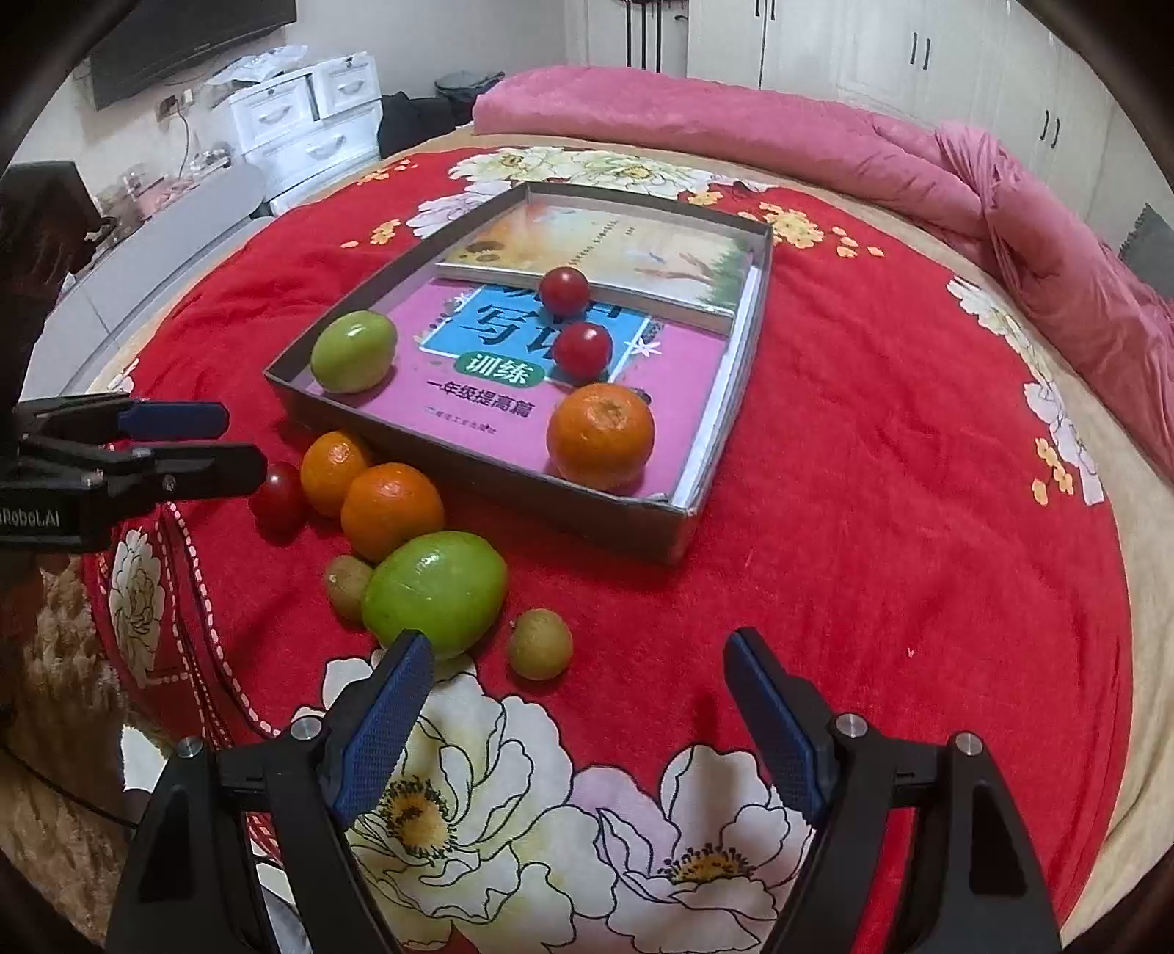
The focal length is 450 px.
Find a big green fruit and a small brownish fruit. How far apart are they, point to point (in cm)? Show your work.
Big green fruit: at (435, 593), depth ≈ 13.8 cm
Small brownish fruit: at (540, 643), depth ≈ 13.9 cm
Difference across the image ≈ 3.7 cm
Depth difference = 13.9 - 13.8 = 0.1 cm
Straight-line distance = sqrt(difference across the image^2 + depth difference^2) = sqrt(3.7^2 + 0.1^2) = 3.7 cm
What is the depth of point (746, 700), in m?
0.10
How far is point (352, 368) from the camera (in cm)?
19.4
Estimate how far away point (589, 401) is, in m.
0.16
